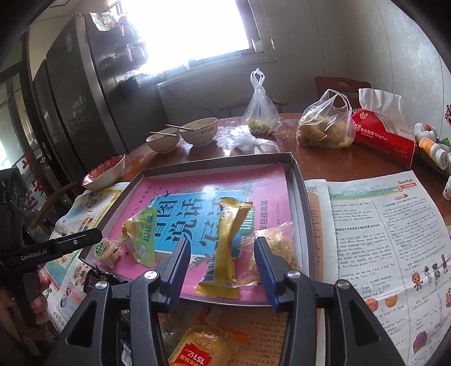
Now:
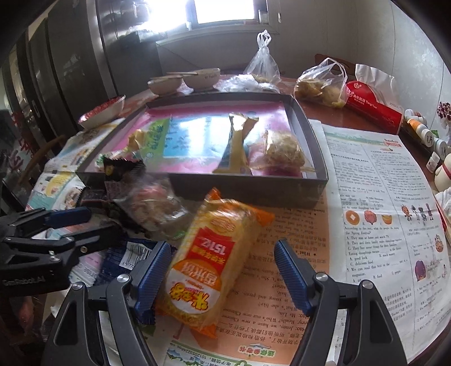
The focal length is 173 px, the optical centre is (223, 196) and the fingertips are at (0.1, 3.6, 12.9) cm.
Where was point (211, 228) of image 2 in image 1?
[195, 344]
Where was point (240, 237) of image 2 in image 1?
[217, 354]
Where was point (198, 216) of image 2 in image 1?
[186, 335]
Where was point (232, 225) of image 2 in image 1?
[211, 345]
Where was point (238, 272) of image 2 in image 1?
out of view
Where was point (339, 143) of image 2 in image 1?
[347, 207]
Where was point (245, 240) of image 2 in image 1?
[224, 354]
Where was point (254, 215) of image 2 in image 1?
[232, 337]
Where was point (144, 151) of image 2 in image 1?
[138, 243]
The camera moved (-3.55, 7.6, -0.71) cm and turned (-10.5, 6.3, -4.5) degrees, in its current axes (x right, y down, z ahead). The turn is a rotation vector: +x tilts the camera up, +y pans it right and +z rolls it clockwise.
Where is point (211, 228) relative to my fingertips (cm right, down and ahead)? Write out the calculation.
In image 1: (195, 344)
Lens distortion: too large to triangulate
Estimated depth: about 12.6 cm
Right of the camera = (x - centre x) * depth / focal length = (211 - 223) * 12.6 / 173 = -0.9 cm
Down from the camera = (y - centre y) * depth / focal length = (228 - 196) * 12.6 / 173 = 2.3 cm
Offset = (right, down, depth) - fingertips = (-0.9, 2.3, 12.6) - (0.1, 3.6, 12.9) = (-1.0, -1.3, -0.3) cm
If I closed now, would that point be between the fingertips? maybe
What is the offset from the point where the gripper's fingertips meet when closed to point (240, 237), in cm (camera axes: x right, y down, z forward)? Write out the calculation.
In image 1: (217, 354)
Lens distortion: too large to triangulate
Estimated depth: about 12.2 cm
Right of the camera = (x - centre x) * depth / focal length = (240 - 223) * 12.2 / 173 = 1.2 cm
Down from the camera = (y - centre y) * depth / focal length = (237 - 196) * 12.2 / 173 = 2.9 cm
Offset = (right, down, depth) - fingertips = (1.2, 2.9, 12.2) - (0.1, 3.6, 12.9) = (1.1, -0.7, -0.7) cm
If I closed now, would that point be between the fingertips? yes
